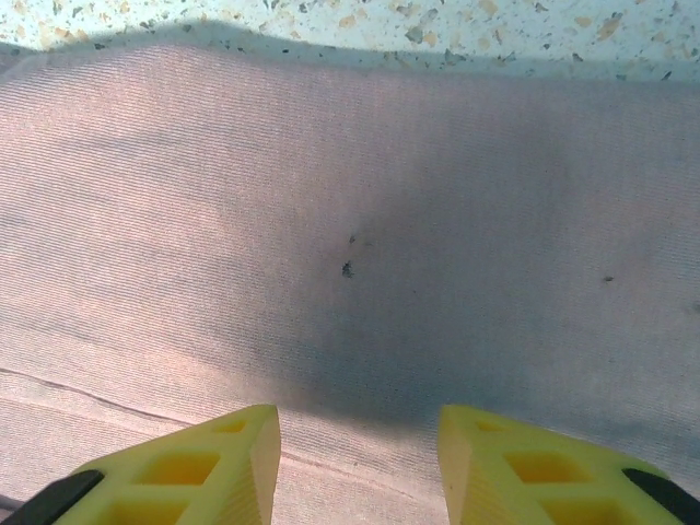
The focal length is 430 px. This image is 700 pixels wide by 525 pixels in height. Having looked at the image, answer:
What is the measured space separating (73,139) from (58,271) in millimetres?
38

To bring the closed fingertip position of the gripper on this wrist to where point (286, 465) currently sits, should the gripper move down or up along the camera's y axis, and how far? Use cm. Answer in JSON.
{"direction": "down", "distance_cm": 2.2}

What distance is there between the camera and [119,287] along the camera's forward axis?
0.120 meters

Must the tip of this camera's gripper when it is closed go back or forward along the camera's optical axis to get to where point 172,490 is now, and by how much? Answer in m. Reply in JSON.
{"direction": "back", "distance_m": 0.034}

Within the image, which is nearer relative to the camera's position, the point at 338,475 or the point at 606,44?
the point at 606,44

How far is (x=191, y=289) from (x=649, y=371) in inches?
4.70

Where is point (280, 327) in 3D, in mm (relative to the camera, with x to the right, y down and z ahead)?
(-19, 16, 115)

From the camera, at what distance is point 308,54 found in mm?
105

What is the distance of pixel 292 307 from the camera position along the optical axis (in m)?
0.114

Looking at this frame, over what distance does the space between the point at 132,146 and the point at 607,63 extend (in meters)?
0.119

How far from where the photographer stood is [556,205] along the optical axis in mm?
102

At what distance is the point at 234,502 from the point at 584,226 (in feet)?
0.309

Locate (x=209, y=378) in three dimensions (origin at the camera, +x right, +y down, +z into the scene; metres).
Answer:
(-0.040, 0.032, 0.120)

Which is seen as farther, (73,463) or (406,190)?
(73,463)

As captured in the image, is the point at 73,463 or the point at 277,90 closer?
the point at 277,90

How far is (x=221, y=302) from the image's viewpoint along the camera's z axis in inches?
4.59

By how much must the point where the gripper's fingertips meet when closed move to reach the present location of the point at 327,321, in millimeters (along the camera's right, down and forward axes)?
(-8, -20, 21)

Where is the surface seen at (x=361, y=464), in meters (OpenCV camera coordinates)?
(0.003, 0.054, 0.118)

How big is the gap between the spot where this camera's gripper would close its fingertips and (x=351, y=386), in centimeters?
2.3

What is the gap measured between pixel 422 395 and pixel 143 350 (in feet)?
0.259

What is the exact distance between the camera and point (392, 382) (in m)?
0.114

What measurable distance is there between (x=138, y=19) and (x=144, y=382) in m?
0.098

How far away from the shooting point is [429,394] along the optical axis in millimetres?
113

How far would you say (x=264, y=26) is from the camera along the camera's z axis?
105mm

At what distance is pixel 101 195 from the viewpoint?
11.7 cm
